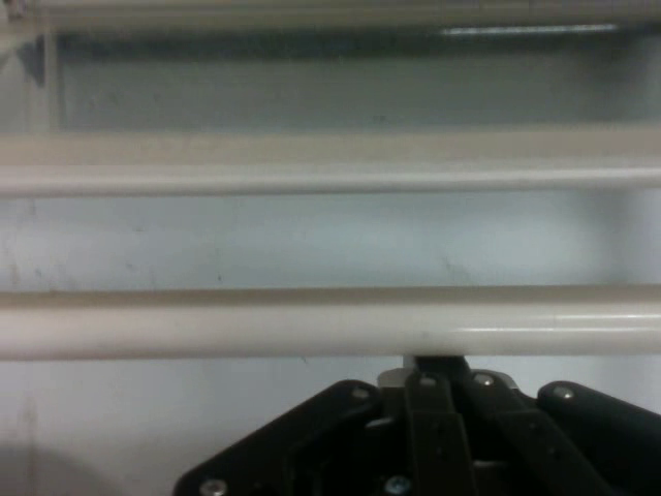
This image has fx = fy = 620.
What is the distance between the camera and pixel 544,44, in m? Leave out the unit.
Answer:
0.405
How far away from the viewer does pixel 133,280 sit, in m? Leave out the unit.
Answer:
0.333
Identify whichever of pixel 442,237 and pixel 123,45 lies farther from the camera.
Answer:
pixel 123,45
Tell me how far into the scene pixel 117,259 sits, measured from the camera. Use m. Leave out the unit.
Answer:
0.340
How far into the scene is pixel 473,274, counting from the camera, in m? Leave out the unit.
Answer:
0.329
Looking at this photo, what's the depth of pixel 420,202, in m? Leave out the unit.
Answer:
0.353
